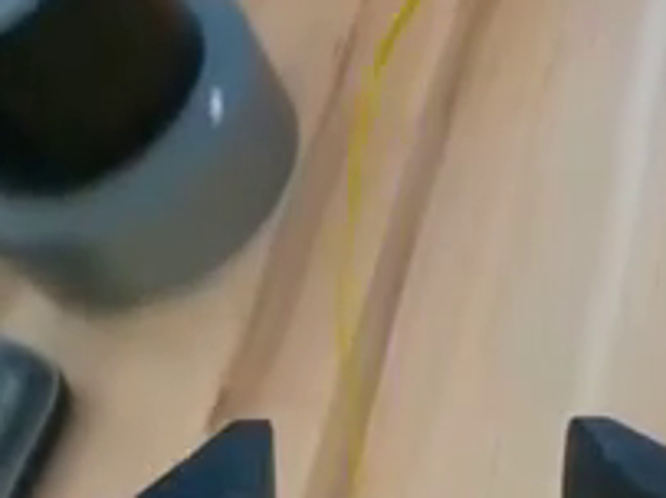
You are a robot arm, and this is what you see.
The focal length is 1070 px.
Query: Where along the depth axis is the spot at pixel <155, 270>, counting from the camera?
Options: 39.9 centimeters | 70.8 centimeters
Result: 39.9 centimeters
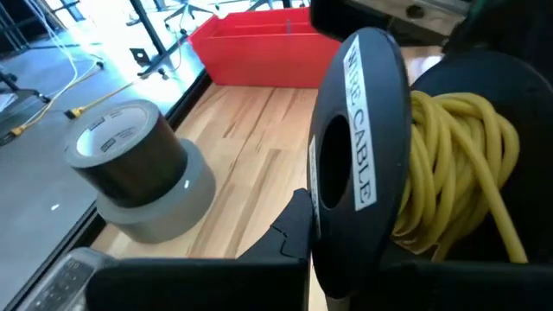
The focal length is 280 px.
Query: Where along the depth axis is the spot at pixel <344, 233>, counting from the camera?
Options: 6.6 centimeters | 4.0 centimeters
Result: 6.6 centimeters
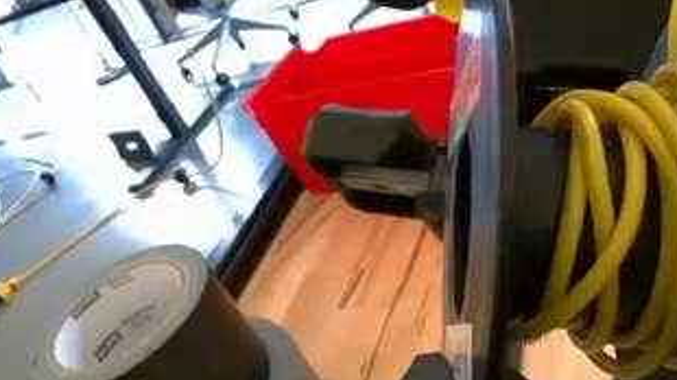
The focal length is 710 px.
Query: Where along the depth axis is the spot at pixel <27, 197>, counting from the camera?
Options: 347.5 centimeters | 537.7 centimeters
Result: 347.5 centimeters
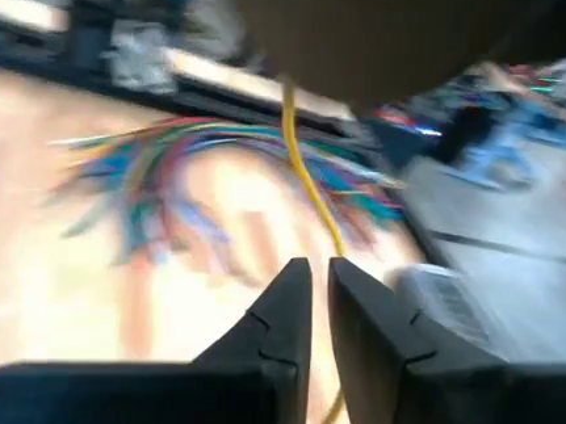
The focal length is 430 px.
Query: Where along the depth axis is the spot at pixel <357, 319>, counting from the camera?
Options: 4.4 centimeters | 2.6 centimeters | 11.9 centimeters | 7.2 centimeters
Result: 7.2 centimeters
